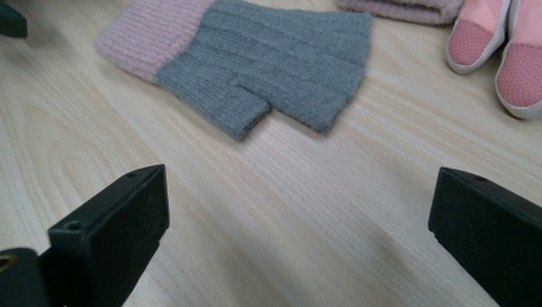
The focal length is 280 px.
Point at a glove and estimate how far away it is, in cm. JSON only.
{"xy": [246, 58], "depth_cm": 16.3}
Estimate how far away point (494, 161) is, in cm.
13.1
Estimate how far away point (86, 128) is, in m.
0.157
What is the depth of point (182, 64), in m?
0.162
